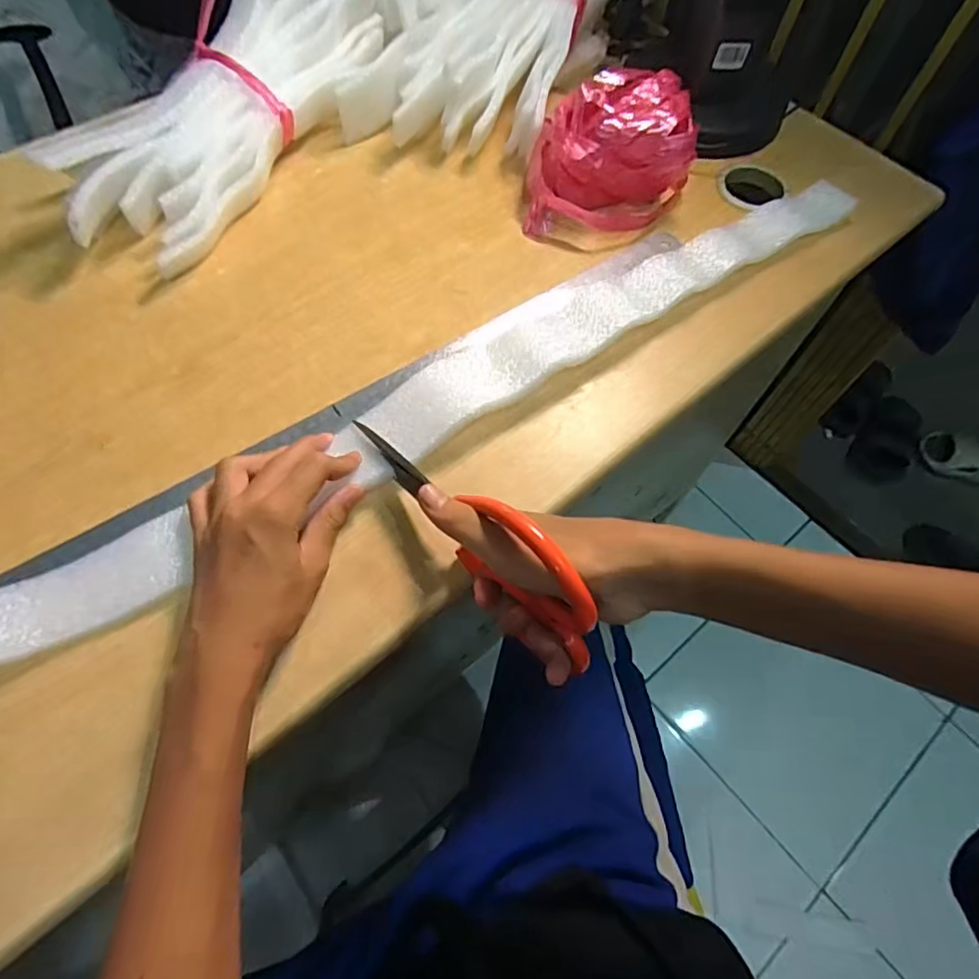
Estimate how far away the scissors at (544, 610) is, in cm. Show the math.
Opposite edges: (357, 419), (586, 636)
Physical size across the line of sight ≈ 18.2 cm
Size in pixels = sqrt((586 - 357)^2 + (636 - 419)^2) = 315 px
Focal length ≈ 590 px
Depth = focal length * physical size / size in pixels = 590 * 18.2 / 315 = 34.1 cm
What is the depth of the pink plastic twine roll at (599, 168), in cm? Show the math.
Opposite edges: (606, 69), (606, 246)
Physical size across the line of sight ≈ 14.9 cm
Size in pixels = 246 - 69 = 177 px
Depth = focal length * physical size / size in pixels = 590 * 14.9 / 177 = 49.7 cm
